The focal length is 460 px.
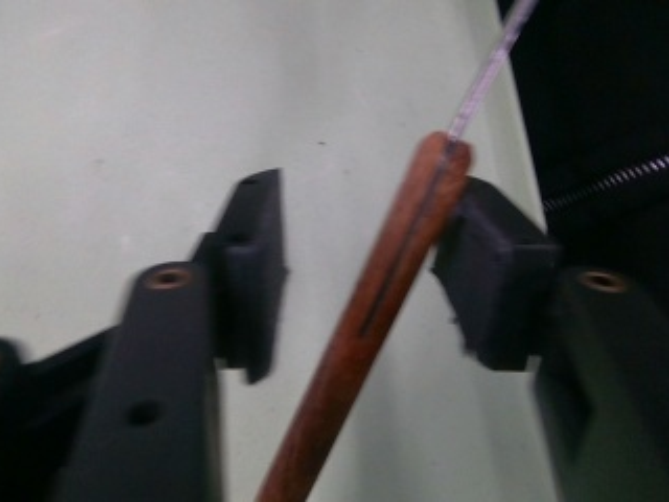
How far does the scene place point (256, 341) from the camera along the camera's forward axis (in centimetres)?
8.5

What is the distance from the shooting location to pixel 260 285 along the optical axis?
82 millimetres

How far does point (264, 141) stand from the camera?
19.3cm

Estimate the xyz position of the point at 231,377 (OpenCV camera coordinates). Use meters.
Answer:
(-0.037, 0.045, 0.163)

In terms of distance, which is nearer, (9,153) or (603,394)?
(603,394)

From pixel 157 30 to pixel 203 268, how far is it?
181 mm

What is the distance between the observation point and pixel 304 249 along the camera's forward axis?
0.178 m

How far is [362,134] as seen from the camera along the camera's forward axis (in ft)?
0.635

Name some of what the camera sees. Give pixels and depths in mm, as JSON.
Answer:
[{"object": "thin metal stem", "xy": [492, 63], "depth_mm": 191}, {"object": "brown wooden handle", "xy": [337, 385], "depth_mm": 86}]

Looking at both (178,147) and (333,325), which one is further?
(178,147)

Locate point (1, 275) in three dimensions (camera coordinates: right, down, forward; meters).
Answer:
(-0.131, 0.009, 0.176)

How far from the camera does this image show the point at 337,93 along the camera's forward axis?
200 mm

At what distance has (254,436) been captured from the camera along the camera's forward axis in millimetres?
157

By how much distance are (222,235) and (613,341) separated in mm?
66

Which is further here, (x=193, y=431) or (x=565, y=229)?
(x=565, y=229)

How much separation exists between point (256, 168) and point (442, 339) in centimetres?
10.1

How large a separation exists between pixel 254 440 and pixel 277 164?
0.352 feet

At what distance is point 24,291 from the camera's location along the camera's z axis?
0.174m
